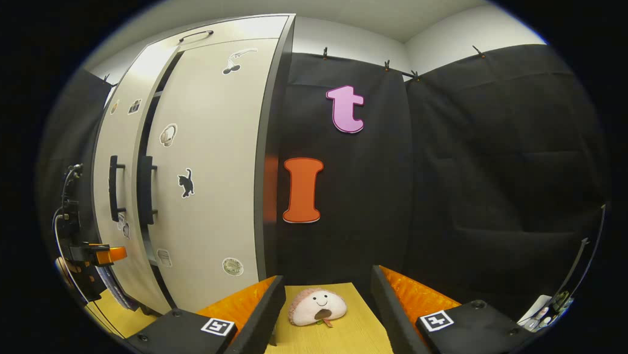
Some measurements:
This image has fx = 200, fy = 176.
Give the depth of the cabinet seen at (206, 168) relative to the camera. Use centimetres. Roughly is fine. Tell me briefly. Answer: Approximately 32 centimetres.
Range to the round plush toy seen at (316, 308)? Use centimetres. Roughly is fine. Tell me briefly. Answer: About 48 centimetres from the camera.
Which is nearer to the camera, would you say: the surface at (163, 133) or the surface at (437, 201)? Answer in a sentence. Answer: It's the surface at (163, 133).
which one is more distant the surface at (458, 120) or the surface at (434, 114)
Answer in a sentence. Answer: The surface at (434, 114) is further away.
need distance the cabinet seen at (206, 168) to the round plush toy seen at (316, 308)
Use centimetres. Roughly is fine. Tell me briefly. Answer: About 55 centimetres apart.
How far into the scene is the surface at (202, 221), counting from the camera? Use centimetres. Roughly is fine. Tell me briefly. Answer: Around 31 centimetres.
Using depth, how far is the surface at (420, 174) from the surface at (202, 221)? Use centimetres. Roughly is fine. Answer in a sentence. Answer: That's roughly 91 centimetres.
